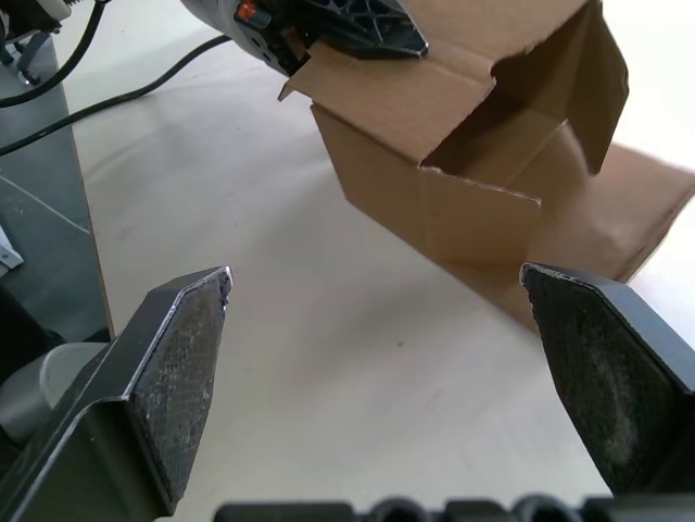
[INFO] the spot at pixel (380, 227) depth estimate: 19.4 cm
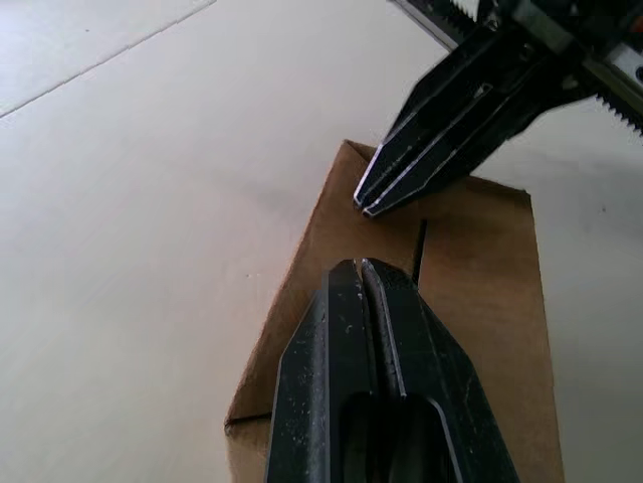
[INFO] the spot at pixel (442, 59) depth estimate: 11.8 cm
